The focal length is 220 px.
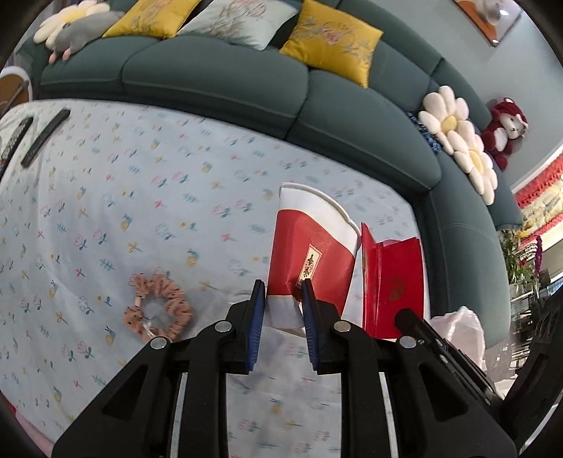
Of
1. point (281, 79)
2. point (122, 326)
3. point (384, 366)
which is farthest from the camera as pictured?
point (281, 79)

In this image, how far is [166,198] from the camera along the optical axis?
0.822 feet

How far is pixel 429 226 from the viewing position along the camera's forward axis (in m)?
0.79

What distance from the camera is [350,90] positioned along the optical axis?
29.13 inches

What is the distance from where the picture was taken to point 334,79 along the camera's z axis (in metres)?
0.75

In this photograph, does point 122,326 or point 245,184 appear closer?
point 122,326

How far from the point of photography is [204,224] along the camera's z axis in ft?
0.84

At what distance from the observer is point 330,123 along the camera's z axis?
66.4 centimetres

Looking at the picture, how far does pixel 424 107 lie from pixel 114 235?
1512mm

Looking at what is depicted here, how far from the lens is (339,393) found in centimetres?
21.1

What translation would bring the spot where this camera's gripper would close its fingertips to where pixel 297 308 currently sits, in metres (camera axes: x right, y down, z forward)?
(0.008, 0.008, -0.017)

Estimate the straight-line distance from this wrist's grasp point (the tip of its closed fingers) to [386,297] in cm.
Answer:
9.3

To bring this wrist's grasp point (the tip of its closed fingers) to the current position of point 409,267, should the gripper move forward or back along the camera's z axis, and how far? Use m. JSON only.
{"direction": "forward", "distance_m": 0.025}

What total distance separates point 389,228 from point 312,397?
313 mm

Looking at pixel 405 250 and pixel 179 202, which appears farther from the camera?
pixel 179 202

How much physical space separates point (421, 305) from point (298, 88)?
0.75 meters

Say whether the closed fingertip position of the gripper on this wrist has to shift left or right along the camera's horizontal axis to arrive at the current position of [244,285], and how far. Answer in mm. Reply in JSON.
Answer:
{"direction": "left", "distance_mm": 44}

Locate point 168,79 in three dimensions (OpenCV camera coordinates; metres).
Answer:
(-0.387, -0.505, 0.529)

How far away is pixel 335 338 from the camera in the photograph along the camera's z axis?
0.240 ft

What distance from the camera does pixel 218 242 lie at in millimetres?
252

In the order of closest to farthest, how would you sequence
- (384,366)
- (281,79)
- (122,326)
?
(384,366) → (122,326) → (281,79)

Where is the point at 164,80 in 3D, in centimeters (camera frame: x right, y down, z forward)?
(-40.0, -50.4, 52.9)

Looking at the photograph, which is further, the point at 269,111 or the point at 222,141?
the point at 269,111

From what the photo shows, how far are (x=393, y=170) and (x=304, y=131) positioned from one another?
39.8cm

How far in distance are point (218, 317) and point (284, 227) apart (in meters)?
0.15

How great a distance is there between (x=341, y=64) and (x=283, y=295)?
3.427 feet

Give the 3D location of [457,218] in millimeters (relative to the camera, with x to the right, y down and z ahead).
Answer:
(718, -42, 675)
